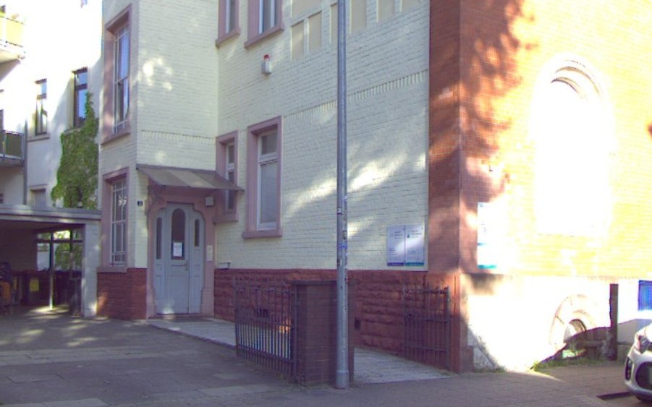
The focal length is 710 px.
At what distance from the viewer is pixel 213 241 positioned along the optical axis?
16.3 m

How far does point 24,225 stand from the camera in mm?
21224

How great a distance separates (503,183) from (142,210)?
25.9 feet

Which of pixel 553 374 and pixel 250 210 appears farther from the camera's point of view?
pixel 250 210

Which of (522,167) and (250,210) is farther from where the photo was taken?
(250,210)

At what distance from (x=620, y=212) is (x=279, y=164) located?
615cm

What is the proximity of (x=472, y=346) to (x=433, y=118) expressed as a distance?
10.7 feet

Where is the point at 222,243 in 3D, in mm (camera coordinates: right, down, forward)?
(-2344, 876, 15847)

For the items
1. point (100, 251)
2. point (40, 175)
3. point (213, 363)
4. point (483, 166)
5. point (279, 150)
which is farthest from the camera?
point (40, 175)

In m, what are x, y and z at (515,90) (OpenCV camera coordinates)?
(2.83, -1.63, 11.34)

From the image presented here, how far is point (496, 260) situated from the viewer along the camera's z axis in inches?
431

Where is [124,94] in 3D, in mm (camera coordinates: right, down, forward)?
(-4501, -2335, 15612)

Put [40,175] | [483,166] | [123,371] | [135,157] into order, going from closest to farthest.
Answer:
[123,371] < [483,166] < [135,157] < [40,175]

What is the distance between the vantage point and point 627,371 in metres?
8.53

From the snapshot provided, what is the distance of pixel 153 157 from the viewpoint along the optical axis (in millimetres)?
15535

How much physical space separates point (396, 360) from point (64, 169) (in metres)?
17.8

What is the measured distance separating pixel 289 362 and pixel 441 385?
1860mm

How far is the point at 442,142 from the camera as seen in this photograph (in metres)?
10.6

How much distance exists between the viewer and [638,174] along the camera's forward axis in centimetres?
1325

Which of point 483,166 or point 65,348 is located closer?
point 65,348

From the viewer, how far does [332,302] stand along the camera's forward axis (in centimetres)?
876

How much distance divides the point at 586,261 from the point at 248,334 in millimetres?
5693

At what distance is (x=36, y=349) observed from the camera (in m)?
9.67
